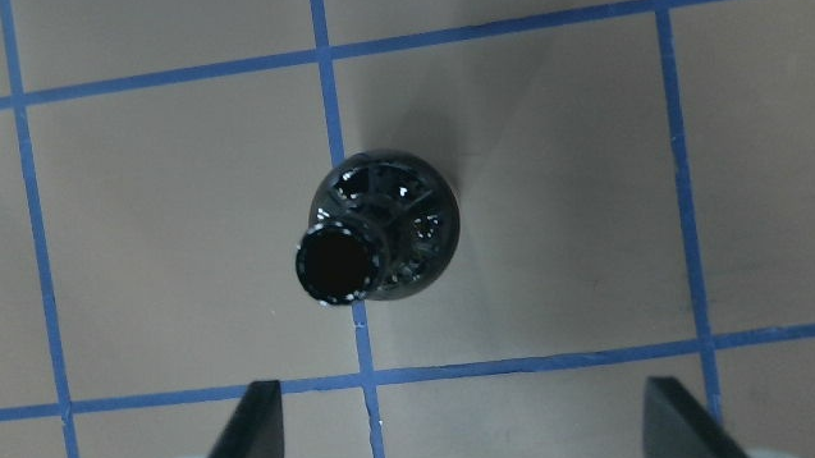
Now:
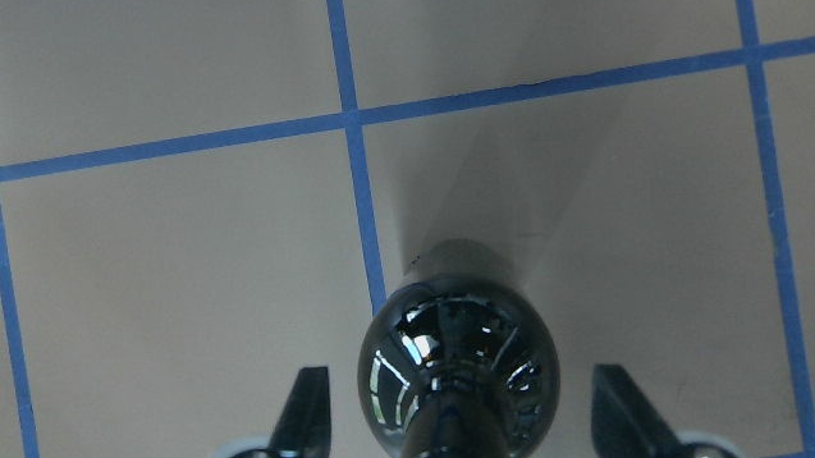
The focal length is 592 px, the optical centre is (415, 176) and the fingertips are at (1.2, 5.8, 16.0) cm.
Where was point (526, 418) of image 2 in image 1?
[427, 251]
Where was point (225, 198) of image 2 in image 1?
[217, 120]
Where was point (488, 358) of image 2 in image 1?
[402, 204]
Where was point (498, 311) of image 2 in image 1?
[418, 177]
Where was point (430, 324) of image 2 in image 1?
[362, 183]
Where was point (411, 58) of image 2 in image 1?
[374, 3]
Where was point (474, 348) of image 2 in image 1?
[392, 194]
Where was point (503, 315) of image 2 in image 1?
[422, 181]
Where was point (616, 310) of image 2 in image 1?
[542, 218]
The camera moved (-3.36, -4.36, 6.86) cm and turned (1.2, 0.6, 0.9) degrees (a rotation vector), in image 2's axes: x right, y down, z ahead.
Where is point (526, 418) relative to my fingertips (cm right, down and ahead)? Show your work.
Match in image 1: (427, 251)
Lens distortion: small
Corrected for the turn = (427, 251) rotated by (-1.2, -0.6, -0.9) degrees = (422, 263)
Shift in y = 263 - 418 = -155 px
Pixels from centre = 263 - 176 = 87 px
Depth = (focal length · move down - pixels from centre · move ahead) / shift = (592 · (-4.36) - 87 · 6.86) / (-155) = (-2581.12 - 596.82) / (-155) = -3177.94 / (-155) = 20.5 cm
Right of the camera = (x - centre x) · depth / focal length = (526 - 415) · 20.5 / 592 = 3.8 cm
Down from the camera = (y - centre y) · depth / focal length = (418 - 176) · 20.5 / 592 = 8.4 cm
Offset = (right, down, depth) - fingertips = (3.8, 8.4, 20.5) - (1.2, 5.8, 16.0) = (2.6, 2.6, 4.5) cm
Between the fingers? no
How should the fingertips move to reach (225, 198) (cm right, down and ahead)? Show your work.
Match in image 1: (217, 120)
Lens distortion: small
Corrected for the turn = (217, 120) rotated by (-1.2, -0.6, -0.9) degrees = (210, 135)
Shift in y = 135 - 198 = -63 px
Pixels from centre = 135 - 176 = -41 px
Depth = (focal length · move down - pixels from centre · move ahead) / shift = (592 · (-4.36) - (-41) · 6.86) / (-63) = (-2581.12 - (-281.26)) / (-63) = -2299.86 / (-63) = 36.5 cm
Right of the camera = (x - centre x) · depth / focal length = (225 - 415) · 36.5 / 592 = -11.7 cm
Down from the camera = (y - centre y) · depth / focal length = (198 - 176) · 36.5 / 592 = 1.4 cm
Offset = (right, down, depth) - fingertips = (-11.7, 1.4, 36.5) - (1.2, 5.8, 16.0) = (-12.9, -4.4, 20.5) cm
Between the fingers? no
